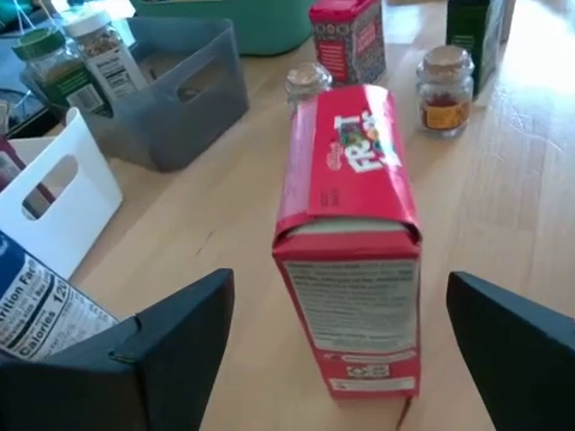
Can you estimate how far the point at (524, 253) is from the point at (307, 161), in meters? approx. 0.170 meters
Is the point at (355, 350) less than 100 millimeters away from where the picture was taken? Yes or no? no
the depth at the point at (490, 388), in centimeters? approx. 8.3 centimeters
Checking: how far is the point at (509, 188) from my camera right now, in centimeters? approx. 25.3 centimeters
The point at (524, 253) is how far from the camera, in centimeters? approx. 21.8 centimeters
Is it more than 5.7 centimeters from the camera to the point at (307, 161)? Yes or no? yes
